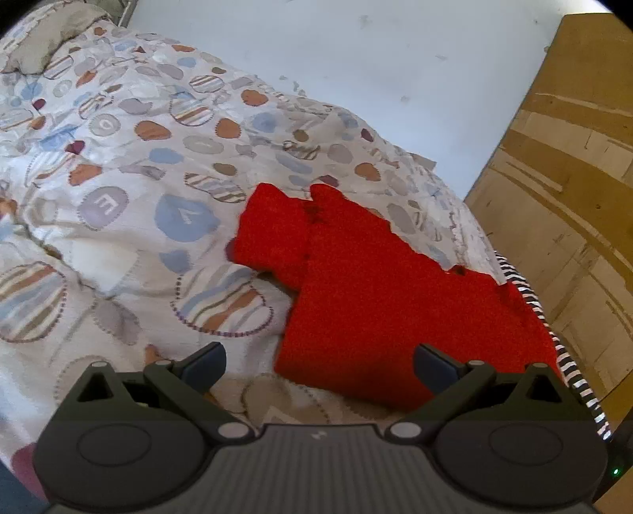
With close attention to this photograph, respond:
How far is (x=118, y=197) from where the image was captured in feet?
0.774

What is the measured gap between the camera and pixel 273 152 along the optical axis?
1.583 ft

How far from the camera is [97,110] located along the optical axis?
0.306 metres

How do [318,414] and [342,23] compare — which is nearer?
[318,414]

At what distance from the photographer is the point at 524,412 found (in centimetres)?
5.6

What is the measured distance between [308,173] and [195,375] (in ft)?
1.398

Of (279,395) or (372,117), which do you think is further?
(372,117)

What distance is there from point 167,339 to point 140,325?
0.074ft

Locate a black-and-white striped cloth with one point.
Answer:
[579, 381]

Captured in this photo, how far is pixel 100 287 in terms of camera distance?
17.5cm

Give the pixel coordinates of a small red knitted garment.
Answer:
(368, 293)

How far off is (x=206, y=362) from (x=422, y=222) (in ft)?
1.747

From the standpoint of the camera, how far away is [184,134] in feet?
1.289

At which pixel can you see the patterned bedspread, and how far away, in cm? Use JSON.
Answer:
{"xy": [119, 178], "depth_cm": 24.9}

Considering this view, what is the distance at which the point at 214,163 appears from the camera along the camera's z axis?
37.2cm

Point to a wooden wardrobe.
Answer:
[574, 178]

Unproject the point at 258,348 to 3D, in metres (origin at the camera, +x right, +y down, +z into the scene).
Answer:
(-0.042, 0.052, 0.195)

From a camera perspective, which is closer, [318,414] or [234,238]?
[318,414]

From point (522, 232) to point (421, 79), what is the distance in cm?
88.5

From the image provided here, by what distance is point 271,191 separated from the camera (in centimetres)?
31.9

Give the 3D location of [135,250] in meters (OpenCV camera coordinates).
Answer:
(-0.149, -0.019, 0.204)
